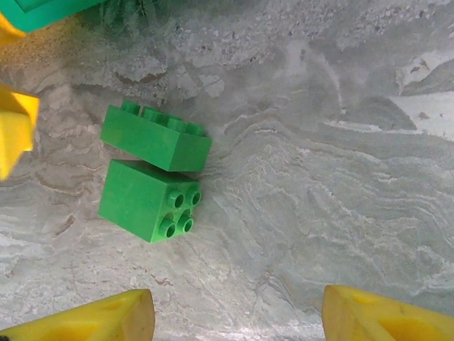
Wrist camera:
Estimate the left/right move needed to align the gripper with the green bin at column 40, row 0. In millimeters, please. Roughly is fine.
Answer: Left: 106 mm.
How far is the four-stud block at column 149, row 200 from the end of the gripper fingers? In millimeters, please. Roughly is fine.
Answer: Roughly 80 mm.
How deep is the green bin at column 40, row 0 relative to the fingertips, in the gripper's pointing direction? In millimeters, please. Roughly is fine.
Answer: Roughly 127 mm.
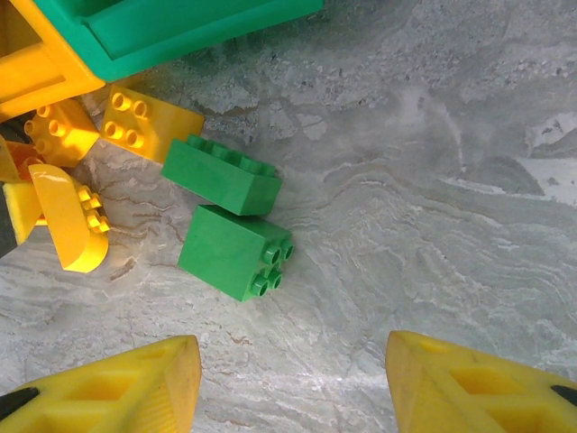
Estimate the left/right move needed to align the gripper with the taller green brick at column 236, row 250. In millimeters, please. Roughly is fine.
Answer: Left: 24 mm.
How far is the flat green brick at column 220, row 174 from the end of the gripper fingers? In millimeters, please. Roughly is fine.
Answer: Roughly 90 mm.
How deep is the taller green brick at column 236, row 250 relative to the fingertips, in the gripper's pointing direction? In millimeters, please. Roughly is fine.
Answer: Roughly 65 mm.
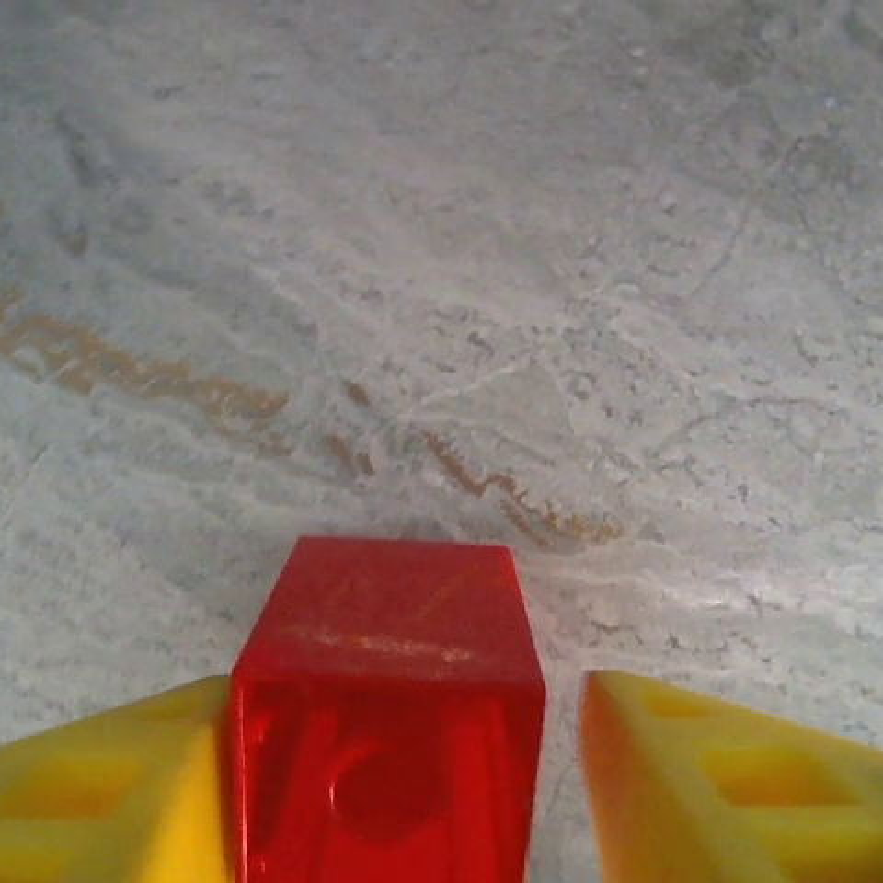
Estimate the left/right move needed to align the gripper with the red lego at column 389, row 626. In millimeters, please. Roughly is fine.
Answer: Left: 3 mm.
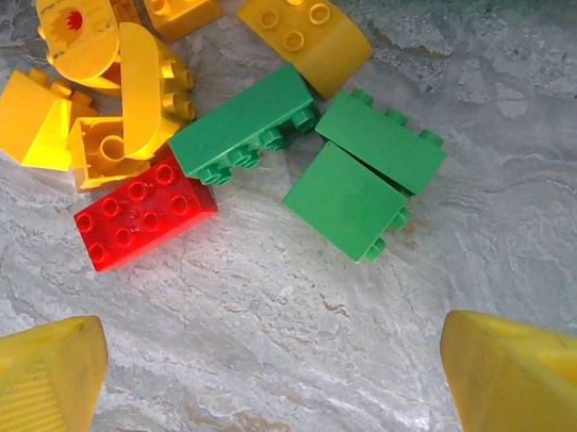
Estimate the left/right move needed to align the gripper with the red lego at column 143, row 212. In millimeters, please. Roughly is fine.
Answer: Left: 61 mm.
